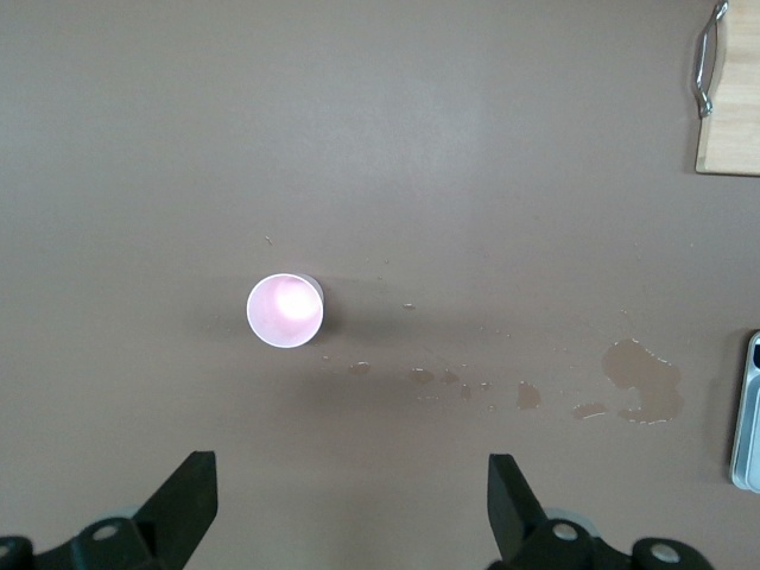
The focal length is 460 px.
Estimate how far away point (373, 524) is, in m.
0.59
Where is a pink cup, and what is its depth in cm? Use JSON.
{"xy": [286, 302], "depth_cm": 53.1}
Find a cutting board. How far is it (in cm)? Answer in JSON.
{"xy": [729, 133], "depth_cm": 50.6}
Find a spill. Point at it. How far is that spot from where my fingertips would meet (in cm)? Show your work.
Where the fingertips would meet: pixel (354, 464), depth ≈ 16.4 cm
Spill: pixel (632, 367), depth ≈ 55.5 cm
Ahead = object depth − fingertip depth = 55.5 − 16.4 = 39.1 cm
Right of the fingertips ≈ 31.2 cm
Down from the fingertips ≈ 3.2 cm
Distance = √(ahead² + right² + down²) = √(39.1² + 31.2² + 3.2²) = 50.1 cm
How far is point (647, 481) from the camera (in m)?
0.58
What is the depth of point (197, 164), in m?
0.52
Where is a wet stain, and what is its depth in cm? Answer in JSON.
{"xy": [587, 410], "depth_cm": 56.4}
